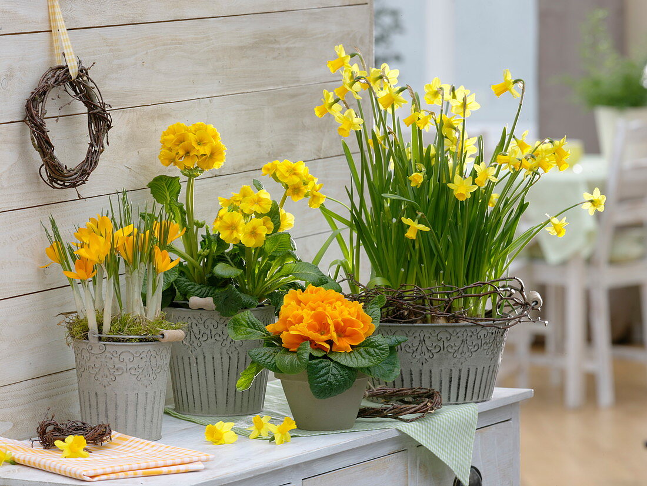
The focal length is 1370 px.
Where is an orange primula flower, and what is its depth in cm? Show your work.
Location: (321, 320)
Edges: (267, 325), (374, 325)
Size in pixels = 374 - 267 = 107 px
Real size ≈ 12.6 cm
Distance = focal length * real size / size in pixels = 1370 * 12.6 / 107 = 161.3 cm
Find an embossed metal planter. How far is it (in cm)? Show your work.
Location: (449, 359)
Edges: (380, 333), (498, 367)
Size in pixels = sqrt((498 - 380)^2 + (367 - 333)^2) = 123 px
Real size ≈ 15.7 cm
Distance = focal length * real size / size in pixels = 1370 * 15.7 / 123 = 174.9 cm
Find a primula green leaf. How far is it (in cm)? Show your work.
Location: (363, 353)
Edges: (330, 358), (388, 345)
Size in pixels = sqrt((388 - 330)^2 + (358 - 345)^2) = 59 px
Real size ≈ 7.0 cm
Distance = focal length * real size / size in pixels = 1370 * 7.0 / 59 = 162.5 cm
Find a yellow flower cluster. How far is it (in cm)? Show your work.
Location: (248, 218)
Edges: (213, 221), (293, 216)
Size in pixels = sqrt((293 - 213)^2 + (221 - 216)^2) = 80 px
Real size ≈ 9.8 cm
Distance = focal length * real size / size in pixels = 1370 * 9.8 / 80 = 167.8 cm
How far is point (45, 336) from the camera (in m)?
1.693
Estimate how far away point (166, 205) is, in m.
1.751
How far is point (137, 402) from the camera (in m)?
1.624
